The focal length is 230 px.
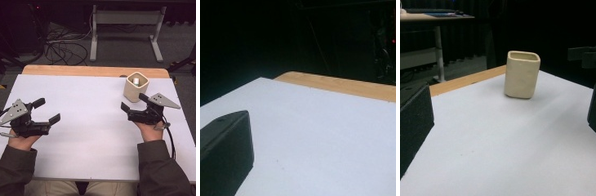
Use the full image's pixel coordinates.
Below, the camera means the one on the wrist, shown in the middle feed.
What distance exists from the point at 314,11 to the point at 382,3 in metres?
0.384

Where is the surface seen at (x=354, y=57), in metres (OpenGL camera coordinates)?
(0.360, 0.264, -1.460)

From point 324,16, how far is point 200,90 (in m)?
0.767

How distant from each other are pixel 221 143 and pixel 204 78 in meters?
1.162

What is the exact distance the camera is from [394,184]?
24.0 centimetres

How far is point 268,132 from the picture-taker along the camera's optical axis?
40.6 cm

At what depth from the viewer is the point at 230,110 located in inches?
20.62

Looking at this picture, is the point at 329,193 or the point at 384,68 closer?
the point at 329,193

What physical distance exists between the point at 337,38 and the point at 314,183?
1245 millimetres

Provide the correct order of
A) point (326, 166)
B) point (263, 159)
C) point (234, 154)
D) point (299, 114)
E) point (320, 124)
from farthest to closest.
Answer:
point (299, 114)
point (320, 124)
point (263, 159)
point (326, 166)
point (234, 154)

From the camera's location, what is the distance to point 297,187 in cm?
27.7

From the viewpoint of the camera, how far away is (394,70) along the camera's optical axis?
5.829 feet

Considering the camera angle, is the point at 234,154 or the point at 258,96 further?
the point at 258,96

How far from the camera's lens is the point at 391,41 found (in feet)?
5.987

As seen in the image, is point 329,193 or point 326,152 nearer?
point 329,193

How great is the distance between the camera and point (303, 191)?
27.0 cm

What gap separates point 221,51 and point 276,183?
1021mm

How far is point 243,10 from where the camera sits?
1.242 m

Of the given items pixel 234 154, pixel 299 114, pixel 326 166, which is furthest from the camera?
pixel 299 114

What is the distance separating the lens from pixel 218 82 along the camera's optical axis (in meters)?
1.208

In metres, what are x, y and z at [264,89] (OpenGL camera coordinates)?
(-0.079, 0.019, -0.584)

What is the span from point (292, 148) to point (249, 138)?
10.56 inches

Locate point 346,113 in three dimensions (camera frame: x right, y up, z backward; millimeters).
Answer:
(85, -27, -398)
